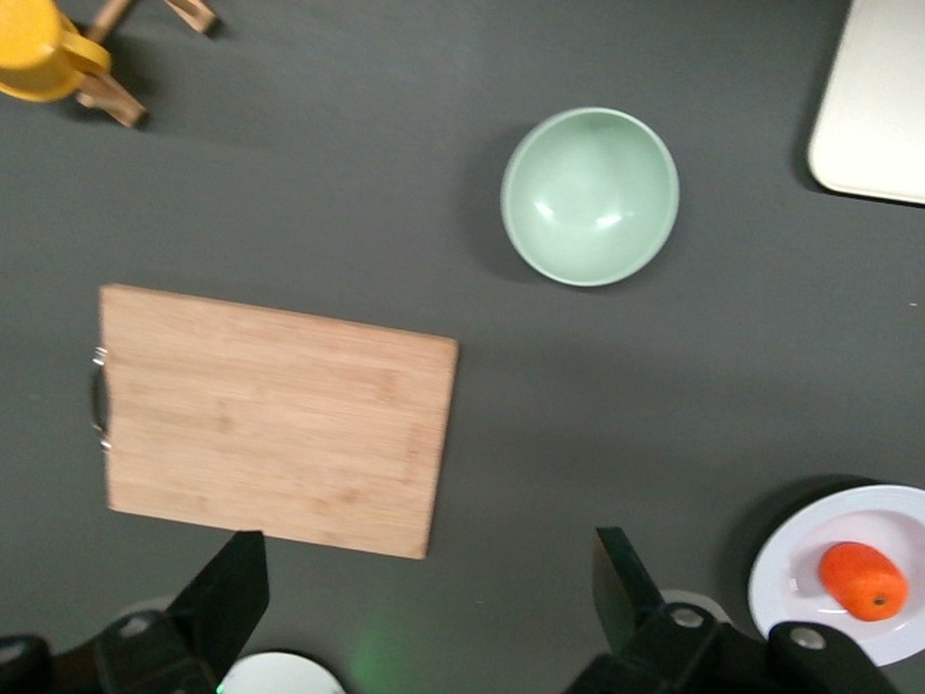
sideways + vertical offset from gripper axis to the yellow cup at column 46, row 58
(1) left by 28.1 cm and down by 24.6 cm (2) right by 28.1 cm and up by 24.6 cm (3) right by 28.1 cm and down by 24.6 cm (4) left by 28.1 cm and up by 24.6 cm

(4) left by 28.1 cm and up by 24.6 cm

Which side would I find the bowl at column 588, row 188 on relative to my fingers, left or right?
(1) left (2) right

(2) right

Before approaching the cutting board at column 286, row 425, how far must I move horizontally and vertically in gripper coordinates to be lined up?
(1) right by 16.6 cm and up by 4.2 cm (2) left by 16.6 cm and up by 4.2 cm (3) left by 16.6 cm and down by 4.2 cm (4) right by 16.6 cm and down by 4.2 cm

(3) left by 16.6 cm and down by 4.2 cm

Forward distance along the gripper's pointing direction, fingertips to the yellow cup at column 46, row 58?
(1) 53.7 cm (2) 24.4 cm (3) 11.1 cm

(2) 24.4 cm

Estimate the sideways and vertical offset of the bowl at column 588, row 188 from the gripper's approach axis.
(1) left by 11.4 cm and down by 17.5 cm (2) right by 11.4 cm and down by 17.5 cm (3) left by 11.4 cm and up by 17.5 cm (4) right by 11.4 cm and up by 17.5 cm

(4) right by 11.4 cm and up by 17.5 cm

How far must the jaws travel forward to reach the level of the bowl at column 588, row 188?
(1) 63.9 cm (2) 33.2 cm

(2) 33.2 cm

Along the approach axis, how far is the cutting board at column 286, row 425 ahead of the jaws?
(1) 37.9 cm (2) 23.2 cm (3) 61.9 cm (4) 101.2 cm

(1) 37.9 cm

